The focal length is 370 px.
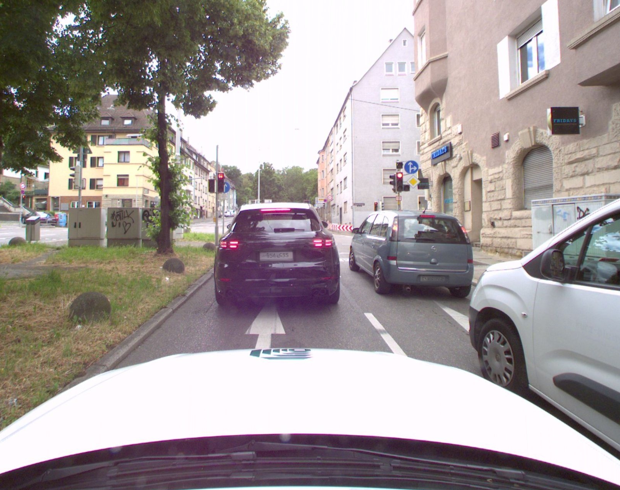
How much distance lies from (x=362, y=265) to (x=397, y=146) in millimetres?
29451

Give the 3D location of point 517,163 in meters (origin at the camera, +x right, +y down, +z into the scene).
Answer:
(6.06, -2.42, 11.44)

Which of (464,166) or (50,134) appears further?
(464,166)

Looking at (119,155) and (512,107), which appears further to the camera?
(119,155)

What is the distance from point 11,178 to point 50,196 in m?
18.8

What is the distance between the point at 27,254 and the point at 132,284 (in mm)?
5744

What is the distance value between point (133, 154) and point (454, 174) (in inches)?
1638

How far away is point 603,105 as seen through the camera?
27.2 feet

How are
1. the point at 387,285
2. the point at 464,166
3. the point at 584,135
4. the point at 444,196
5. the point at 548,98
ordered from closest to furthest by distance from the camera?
the point at 387,285
the point at 584,135
the point at 548,98
the point at 464,166
the point at 444,196

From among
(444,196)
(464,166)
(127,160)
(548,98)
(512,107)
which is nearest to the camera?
(548,98)

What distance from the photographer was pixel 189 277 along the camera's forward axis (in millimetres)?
7165

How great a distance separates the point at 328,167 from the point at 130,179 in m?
27.2

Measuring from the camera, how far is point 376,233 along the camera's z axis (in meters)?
7.72

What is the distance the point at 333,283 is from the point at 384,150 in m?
33.5

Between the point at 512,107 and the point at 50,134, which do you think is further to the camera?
the point at 512,107

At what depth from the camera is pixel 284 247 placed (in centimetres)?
526

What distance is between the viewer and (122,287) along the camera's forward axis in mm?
5991

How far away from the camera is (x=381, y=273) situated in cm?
723

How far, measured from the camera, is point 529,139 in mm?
10600

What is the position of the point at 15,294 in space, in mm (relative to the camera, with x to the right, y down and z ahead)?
(-3908, 640, 4670)

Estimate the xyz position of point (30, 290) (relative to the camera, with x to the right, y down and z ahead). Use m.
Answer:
(-3.82, 0.62, 4.84)

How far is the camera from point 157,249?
33.6 feet

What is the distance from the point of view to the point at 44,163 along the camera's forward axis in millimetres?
9297
